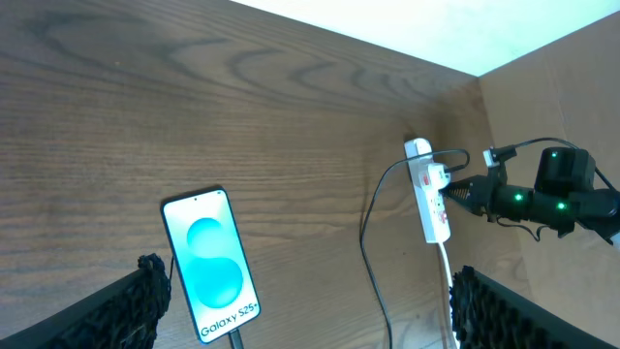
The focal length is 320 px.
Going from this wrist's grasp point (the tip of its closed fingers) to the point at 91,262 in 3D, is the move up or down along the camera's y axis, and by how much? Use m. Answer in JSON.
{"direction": "down", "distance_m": 0.048}

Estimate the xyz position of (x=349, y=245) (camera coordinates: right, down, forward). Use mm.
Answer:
(57, 110, 488)

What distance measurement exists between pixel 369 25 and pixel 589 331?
88.0 cm

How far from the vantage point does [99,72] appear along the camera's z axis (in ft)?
1.078

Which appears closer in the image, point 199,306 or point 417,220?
point 199,306

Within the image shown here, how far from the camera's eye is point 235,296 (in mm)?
358

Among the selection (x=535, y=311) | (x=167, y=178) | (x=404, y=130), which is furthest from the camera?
(x=404, y=130)

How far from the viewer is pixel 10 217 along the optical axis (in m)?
0.265

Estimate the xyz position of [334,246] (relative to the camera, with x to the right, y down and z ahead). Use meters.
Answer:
(0.033, 0.107, 0.471)

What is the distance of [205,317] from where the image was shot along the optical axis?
0.335 m

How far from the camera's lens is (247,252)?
15.23 inches

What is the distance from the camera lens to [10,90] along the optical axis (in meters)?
0.282

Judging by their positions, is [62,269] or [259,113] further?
[259,113]

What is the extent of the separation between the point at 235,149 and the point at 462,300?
35.0 cm

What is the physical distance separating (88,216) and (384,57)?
58.2 centimetres

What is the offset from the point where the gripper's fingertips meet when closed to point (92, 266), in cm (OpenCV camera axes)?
(-20.5, 5.2, 19.7)

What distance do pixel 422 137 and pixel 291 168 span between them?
1.183ft

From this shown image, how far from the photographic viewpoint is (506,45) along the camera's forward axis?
29.96 inches

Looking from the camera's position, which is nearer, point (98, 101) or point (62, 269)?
point (62, 269)

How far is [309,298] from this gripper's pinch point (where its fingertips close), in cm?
35.7

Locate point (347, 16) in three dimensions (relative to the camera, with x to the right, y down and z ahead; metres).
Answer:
(0.060, -0.273, 0.542)

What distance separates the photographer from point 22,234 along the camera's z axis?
0.878ft

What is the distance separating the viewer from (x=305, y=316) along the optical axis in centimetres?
41.6

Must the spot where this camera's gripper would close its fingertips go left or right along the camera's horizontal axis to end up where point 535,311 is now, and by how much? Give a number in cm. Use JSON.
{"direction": "right", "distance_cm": 5.0}

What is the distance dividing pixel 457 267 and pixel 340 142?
382 mm

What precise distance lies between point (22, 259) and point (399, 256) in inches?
19.63

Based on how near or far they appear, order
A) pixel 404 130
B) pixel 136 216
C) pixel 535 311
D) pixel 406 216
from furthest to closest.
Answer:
pixel 404 130, pixel 406 216, pixel 136 216, pixel 535 311
